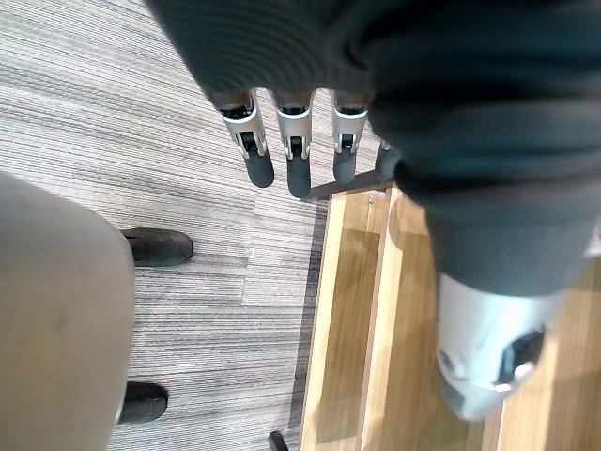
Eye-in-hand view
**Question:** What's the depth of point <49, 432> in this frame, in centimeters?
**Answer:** Somewhere near 12.5 cm.

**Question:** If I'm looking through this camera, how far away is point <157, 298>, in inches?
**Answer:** Its depth is about 19.9 in.

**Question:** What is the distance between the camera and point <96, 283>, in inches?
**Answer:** About 6.6 in.

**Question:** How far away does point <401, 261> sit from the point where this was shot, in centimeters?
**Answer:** Approximately 37.1 cm.

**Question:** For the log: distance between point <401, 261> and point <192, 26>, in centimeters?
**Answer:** Around 35.2 cm, point to point.

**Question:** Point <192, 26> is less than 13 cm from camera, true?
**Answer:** yes

